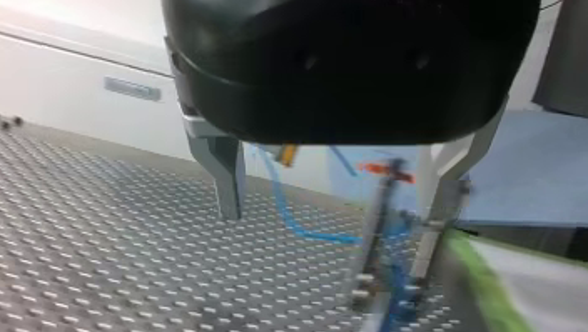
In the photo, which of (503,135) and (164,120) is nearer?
(503,135)

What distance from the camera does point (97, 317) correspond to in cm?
31.3

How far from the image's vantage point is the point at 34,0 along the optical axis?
3.521 feet

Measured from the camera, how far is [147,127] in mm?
1106

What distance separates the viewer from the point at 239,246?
459 mm

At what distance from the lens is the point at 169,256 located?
0.409 m

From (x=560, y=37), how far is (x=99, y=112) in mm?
1065

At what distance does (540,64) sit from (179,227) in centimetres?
111.3

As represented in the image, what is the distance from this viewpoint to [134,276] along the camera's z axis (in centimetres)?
36.9

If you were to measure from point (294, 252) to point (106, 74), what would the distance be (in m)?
0.767

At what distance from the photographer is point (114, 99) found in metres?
1.088

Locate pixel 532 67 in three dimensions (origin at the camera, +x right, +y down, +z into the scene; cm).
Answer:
(59.1, -24.4, 127.2)

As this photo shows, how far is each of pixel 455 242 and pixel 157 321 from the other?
0.412 m

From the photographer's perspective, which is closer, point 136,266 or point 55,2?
point 136,266

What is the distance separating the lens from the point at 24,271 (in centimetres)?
34.1

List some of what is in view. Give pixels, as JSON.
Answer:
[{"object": "blue cable", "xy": [314, 236]}, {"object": "red clip", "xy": [376, 167]}]

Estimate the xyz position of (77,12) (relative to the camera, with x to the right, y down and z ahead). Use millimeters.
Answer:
(-453, -321, 1078)

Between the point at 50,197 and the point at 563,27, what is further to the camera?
the point at 563,27
